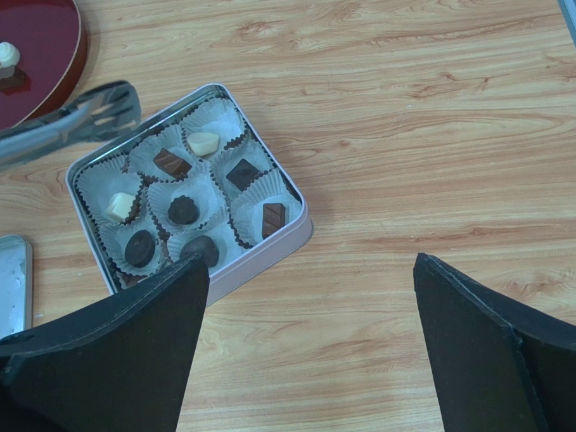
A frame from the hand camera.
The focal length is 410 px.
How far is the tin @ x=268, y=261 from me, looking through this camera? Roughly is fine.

about 38 centimeters

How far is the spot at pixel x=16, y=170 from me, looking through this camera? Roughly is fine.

about 50 centimeters

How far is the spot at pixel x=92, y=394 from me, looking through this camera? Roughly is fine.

about 8 centimeters

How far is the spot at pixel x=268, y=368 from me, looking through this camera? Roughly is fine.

about 36 centimeters

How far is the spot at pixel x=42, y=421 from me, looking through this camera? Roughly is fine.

about 6 centimeters

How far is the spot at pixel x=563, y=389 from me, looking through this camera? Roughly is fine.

about 6 centimeters

